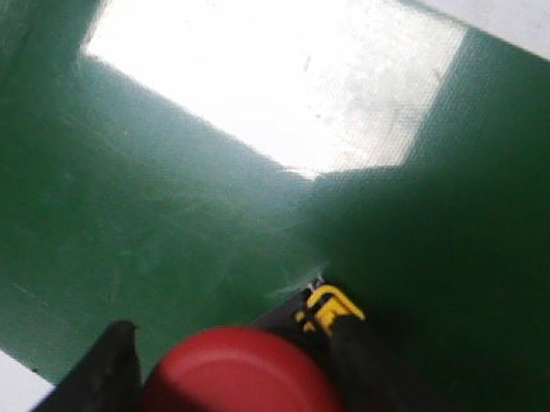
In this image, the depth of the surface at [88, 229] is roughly 18.7 centimetres.
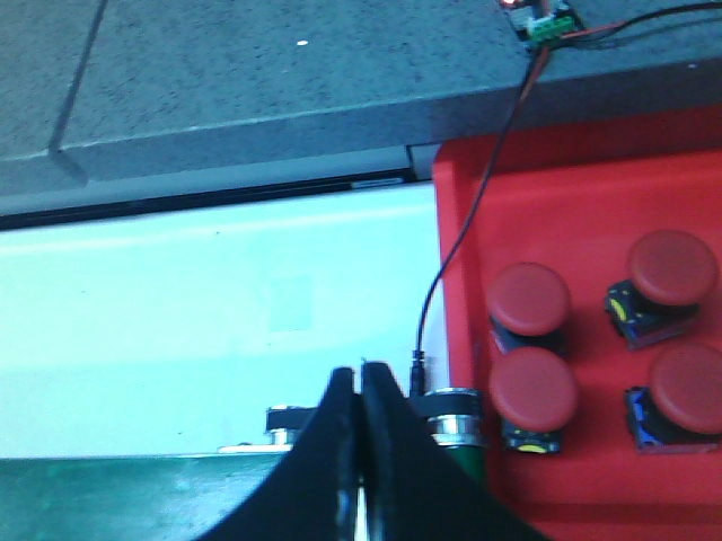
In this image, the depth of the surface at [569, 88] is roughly 30.9 centimetres.
